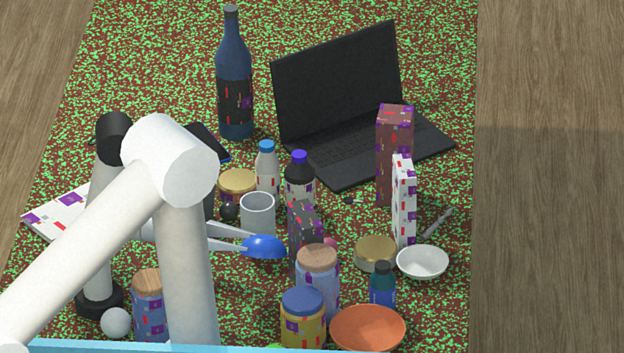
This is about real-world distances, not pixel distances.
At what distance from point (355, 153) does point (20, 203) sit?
129.1 centimetres

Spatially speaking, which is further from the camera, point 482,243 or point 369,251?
point 482,243

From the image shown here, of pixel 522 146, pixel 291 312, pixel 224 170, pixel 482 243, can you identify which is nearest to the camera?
pixel 291 312

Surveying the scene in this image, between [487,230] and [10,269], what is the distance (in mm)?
1519

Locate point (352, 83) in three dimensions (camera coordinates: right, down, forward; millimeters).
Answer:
(86, -196, 4144)

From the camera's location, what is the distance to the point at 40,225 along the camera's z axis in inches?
152.77

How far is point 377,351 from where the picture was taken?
3.52 metres

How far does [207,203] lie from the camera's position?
3.86 m

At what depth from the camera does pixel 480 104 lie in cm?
537.6

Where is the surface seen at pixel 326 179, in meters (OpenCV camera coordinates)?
(0.029, 0.007, 3.992)

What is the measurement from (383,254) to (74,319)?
1.953ft

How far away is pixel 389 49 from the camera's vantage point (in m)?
4.17

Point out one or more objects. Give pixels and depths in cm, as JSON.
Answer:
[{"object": "ball", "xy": [229, 211], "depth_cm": 387.7}, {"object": "bottle", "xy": [234, 81], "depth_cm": 404.5}]

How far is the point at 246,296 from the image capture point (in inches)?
146.14

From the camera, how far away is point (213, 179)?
306.7cm

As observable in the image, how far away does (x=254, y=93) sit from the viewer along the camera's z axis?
427.7cm

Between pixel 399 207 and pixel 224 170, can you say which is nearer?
pixel 399 207

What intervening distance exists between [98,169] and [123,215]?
0.50m
